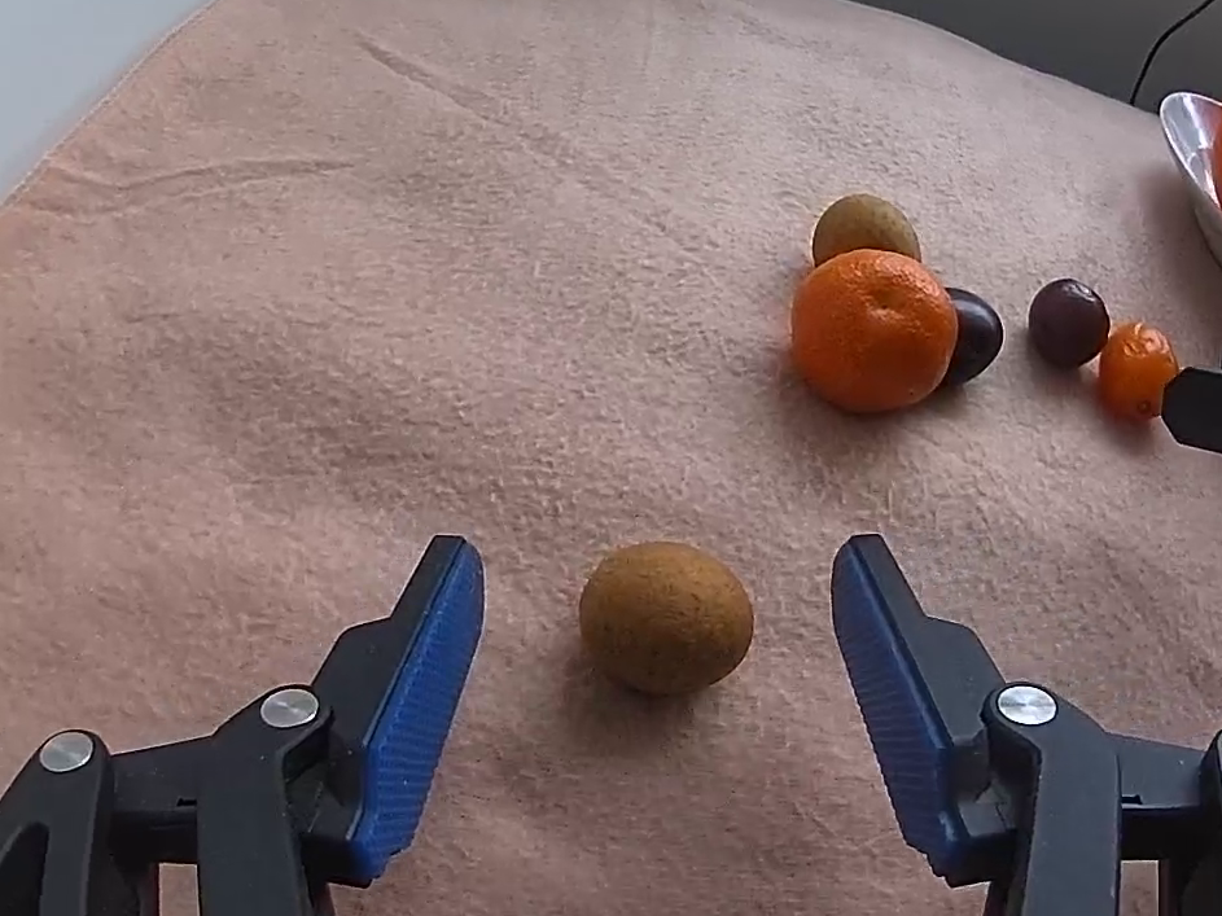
**Question:** Teleop here, how wide is the brown-green round fruit at (x=662, y=610) so I can set the jaws, in inches? Answer in a sentence.
**Answer:** The width of the brown-green round fruit at (x=662, y=610) is 1.1 inches.

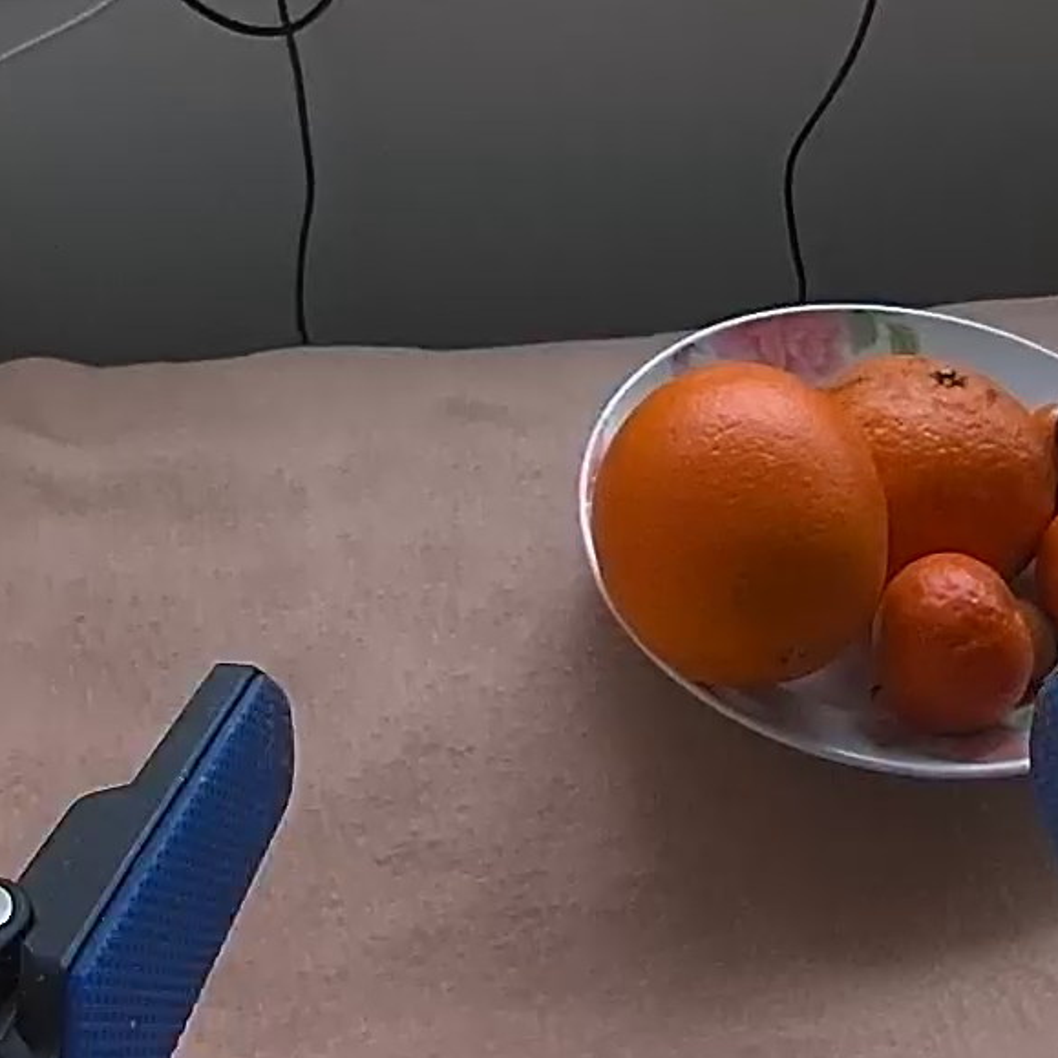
**Question:** Teleop here, how wide is the large orange at (x=739, y=510) so I can set the jaws, in inches? Answer in a sentence.
**Answer:** The width of the large orange at (x=739, y=510) is 2.4 inches.

